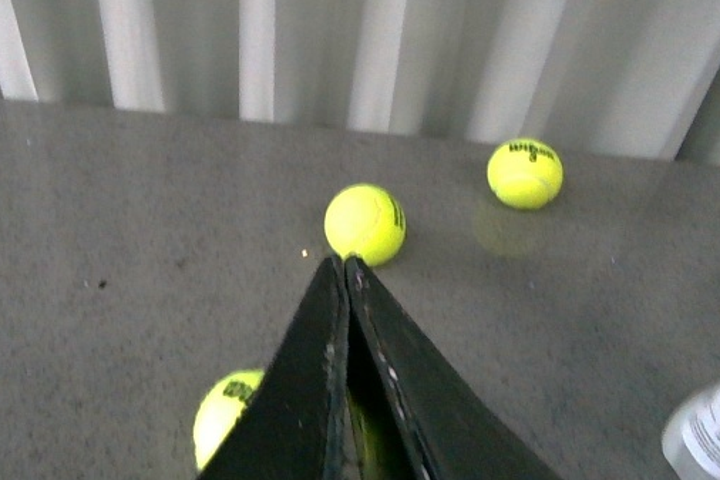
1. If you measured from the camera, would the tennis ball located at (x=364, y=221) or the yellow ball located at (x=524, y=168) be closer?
The tennis ball
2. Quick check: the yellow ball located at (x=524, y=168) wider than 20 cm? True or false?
False
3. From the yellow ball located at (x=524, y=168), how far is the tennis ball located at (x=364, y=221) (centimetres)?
18.9 cm
